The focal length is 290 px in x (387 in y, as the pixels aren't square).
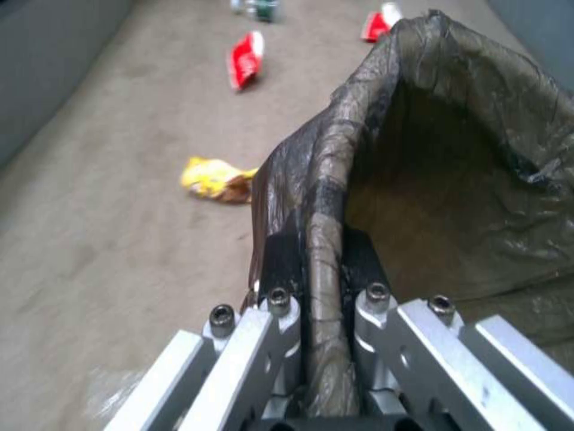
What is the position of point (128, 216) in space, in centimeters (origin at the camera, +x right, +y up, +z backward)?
(-29.7, 0.1, -54.7)

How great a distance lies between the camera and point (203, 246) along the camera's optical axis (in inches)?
20.46

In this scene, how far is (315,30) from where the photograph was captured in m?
0.969

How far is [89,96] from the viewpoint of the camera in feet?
2.398

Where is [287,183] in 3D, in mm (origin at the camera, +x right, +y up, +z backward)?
(0, 14, -169)

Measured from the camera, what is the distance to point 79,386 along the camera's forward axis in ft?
1.299

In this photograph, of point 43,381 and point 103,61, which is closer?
point 43,381

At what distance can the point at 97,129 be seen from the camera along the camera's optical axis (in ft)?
2.193

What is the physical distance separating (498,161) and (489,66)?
0.048 meters

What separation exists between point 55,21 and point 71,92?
0.121m

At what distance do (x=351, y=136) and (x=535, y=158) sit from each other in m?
0.124

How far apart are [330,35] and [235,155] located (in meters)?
0.522

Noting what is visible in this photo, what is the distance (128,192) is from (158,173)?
62 mm

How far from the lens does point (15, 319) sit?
43.8 centimetres

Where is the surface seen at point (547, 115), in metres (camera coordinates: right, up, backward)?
(0.147, 0.043, -0.166)

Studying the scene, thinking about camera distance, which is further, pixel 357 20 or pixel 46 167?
pixel 357 20

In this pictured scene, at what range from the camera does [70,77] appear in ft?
2.449

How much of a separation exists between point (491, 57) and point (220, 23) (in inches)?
38.14

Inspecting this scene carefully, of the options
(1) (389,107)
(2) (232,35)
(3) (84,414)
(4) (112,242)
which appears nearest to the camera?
(1) (389,107)

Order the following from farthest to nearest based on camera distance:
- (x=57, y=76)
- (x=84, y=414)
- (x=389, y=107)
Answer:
1. (x=57, y=76)
2. (x=84, y=414)
3. (x=389, y=107)

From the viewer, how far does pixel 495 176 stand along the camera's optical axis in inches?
7.41

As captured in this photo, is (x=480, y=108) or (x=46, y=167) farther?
(x=46, y=167)

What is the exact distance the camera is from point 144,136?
2.179 feet
